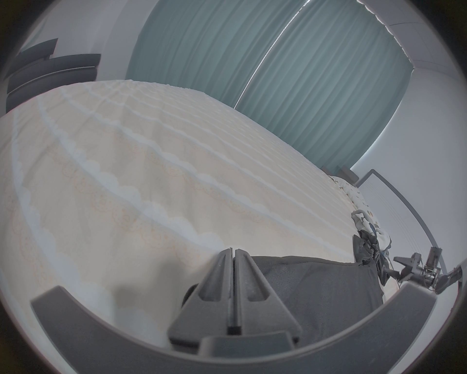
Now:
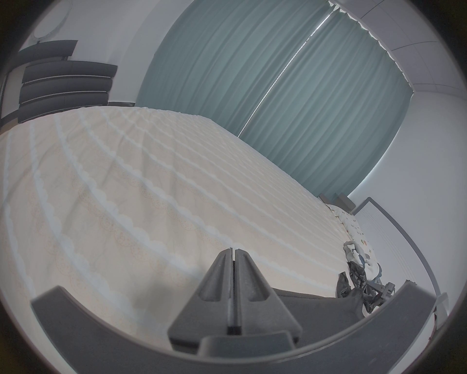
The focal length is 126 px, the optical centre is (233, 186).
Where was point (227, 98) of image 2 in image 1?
[219, 70]
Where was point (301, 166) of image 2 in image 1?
[302, 137]
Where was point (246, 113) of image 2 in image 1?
[241, 83]
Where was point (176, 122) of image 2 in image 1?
[164, 90]
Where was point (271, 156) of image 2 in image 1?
[270, 128]
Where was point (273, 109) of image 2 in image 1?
[269, 79]
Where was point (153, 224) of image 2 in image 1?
[126, 167]
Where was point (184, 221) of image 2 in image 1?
[169, 166]
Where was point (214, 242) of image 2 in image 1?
[210, 191]
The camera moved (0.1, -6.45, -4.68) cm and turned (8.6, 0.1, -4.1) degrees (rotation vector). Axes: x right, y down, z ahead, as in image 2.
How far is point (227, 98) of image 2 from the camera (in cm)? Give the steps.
Same point in image 1: (219, 70)
Lens distortion: too large to triangulate
Depth ≈ 123.5 cm
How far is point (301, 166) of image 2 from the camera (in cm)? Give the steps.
Same point in image 1: (302, 137)
Lens distortion: too large to triangulate
Depth ≈ 141.2 cm
